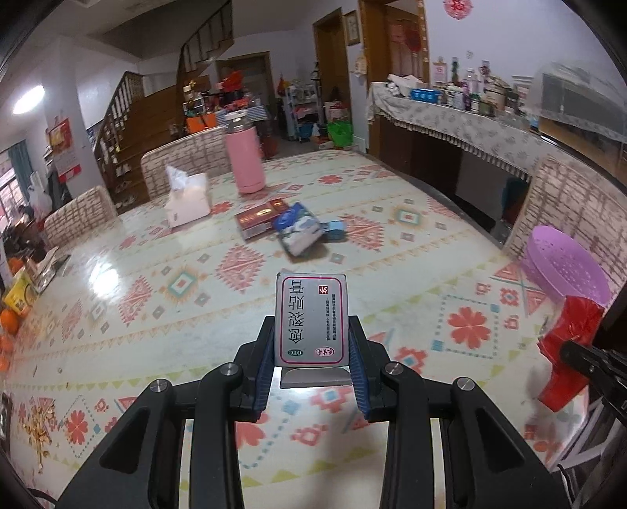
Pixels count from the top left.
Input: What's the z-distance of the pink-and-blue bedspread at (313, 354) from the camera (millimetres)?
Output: Not in this picture.
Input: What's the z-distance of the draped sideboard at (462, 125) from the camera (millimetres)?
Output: 874 mm.
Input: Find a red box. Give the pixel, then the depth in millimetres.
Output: (258, 215), 388 mm
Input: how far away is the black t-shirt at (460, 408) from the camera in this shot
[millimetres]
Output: No black t-shirt in this image.
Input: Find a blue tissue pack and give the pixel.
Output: (300, 230)
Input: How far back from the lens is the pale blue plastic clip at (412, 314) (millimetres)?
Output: No pale blue plastic clip in this image.
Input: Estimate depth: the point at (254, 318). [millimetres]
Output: 260 mm.
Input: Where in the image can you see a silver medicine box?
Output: (310, 319)
